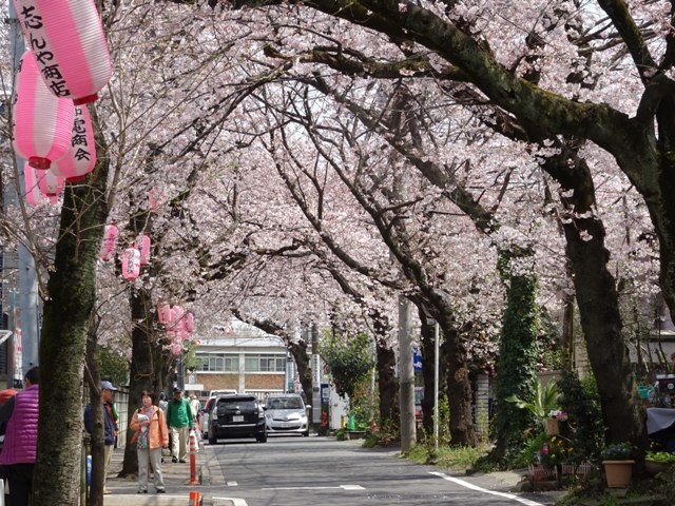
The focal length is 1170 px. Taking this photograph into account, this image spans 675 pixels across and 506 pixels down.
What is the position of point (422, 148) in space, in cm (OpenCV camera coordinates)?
(172, -213, 2364)

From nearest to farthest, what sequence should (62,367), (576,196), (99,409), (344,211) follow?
(62,367), (99,409), (576,196), (344,211)

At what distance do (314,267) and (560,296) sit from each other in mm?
9301

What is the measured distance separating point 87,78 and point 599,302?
10.3m

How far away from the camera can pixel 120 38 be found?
39.4 ft

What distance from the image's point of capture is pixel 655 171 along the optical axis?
13.3m

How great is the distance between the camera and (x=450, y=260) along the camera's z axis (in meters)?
30.1

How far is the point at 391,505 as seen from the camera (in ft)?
52.3

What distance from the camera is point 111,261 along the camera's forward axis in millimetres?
23344

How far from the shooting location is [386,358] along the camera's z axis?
3991 centimetres

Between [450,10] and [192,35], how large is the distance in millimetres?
4004

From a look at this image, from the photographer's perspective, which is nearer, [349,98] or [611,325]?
[611,325]

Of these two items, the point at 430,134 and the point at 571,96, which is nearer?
the point at 571,96

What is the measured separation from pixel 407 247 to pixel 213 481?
23.3ft

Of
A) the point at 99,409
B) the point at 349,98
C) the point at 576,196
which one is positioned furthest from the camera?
the point at 349,98

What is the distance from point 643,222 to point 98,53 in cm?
1950

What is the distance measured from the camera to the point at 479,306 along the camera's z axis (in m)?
31.5

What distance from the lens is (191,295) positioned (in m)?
27.1

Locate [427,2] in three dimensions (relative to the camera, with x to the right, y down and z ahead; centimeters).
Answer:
(128, -354, 1650)

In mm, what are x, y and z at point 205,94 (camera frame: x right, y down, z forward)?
(-1973, -2367, 17391)

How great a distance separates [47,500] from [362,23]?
234 inches

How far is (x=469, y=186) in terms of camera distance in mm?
25281

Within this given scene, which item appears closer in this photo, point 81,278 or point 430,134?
point 81,278
